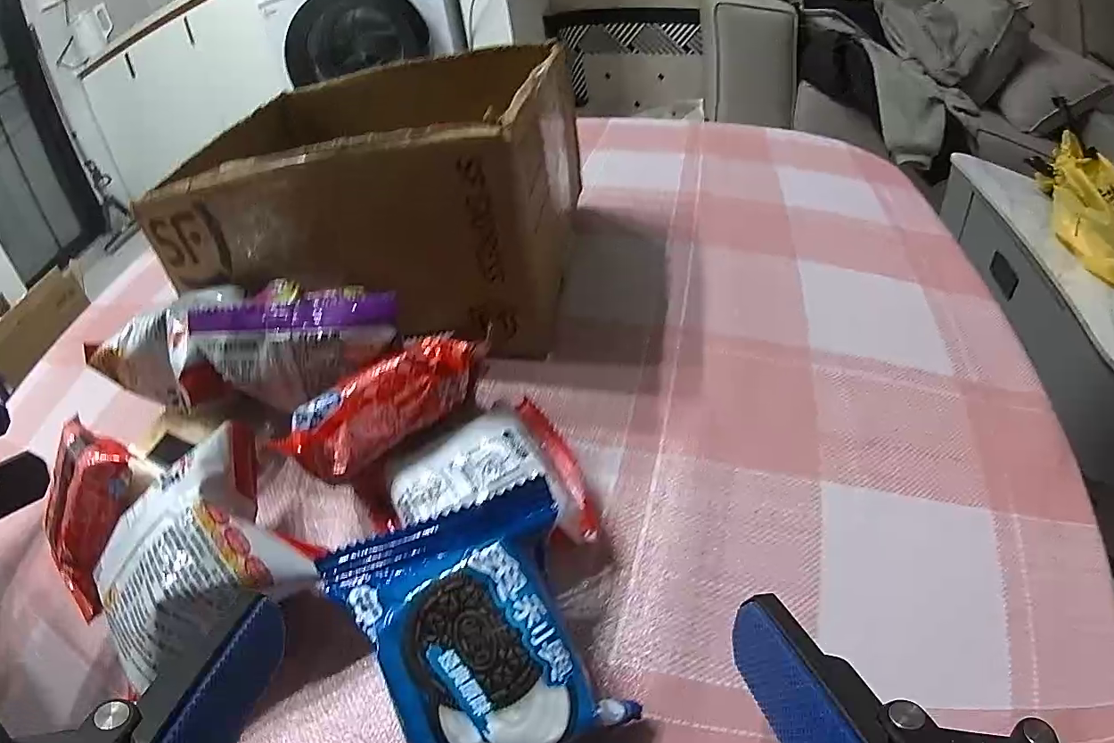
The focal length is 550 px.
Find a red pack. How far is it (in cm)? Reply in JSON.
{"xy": [387, 400], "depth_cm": 20.0}
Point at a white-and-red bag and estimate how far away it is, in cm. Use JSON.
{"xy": [187, 555], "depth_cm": 15.8}
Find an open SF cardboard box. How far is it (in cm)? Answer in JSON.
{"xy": [395, 204], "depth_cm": 22.1}
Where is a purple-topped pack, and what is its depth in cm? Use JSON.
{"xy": [287, 329], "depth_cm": 20.5}
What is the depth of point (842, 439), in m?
0.22
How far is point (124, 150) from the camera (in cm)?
225.8
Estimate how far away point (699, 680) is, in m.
0.17
